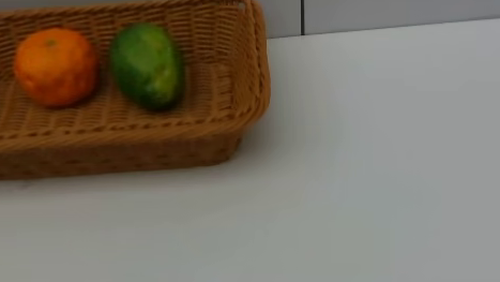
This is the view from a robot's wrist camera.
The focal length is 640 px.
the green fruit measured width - 0.06 m
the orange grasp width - 0.07 m
